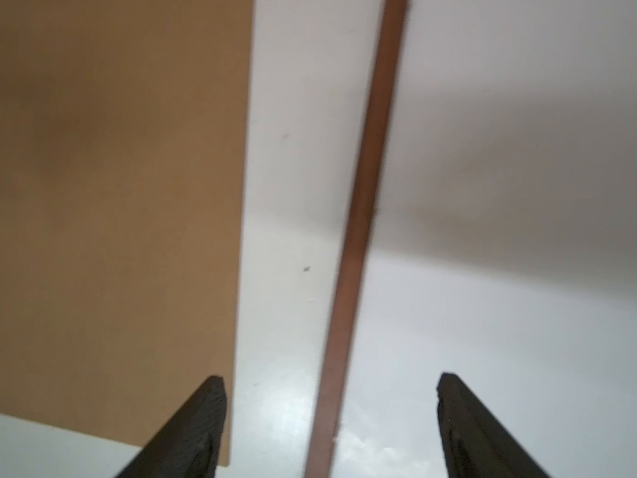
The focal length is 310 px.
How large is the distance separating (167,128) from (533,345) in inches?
11.68

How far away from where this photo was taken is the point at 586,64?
172 mm

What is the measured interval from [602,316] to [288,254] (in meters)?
0.189

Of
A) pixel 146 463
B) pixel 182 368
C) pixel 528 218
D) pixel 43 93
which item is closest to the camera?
pixel 146 463

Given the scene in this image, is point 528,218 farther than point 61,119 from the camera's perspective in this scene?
No

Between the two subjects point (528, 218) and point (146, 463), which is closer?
point (146, 463)

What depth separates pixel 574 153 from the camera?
173 mm

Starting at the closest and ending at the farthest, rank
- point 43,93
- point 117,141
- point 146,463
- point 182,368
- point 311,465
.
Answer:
point 146,463, point 311,465, point 182,368, point 117,141, point 43,93

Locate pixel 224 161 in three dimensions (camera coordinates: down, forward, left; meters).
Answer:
(-0.057, 0.238, 0.071)

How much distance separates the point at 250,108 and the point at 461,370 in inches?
8.75

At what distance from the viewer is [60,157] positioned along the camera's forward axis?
28.6cm

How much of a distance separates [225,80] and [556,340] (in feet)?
0.916

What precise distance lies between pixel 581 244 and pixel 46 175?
16.54 inches

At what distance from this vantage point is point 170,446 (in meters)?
0.072

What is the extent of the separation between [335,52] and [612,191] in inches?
7.57

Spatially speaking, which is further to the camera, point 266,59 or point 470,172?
point 266,59

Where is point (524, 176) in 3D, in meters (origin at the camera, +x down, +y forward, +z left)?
(-0.036, 0.180, -0.126)

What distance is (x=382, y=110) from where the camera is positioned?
0.676ft

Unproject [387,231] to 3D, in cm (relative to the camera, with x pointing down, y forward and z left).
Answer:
(-0.5, 20.2, -4.6)

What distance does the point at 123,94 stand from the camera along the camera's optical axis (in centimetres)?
27.0

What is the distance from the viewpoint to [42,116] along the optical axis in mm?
296

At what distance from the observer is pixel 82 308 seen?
0.888 feet

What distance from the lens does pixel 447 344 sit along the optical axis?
0.623 feet
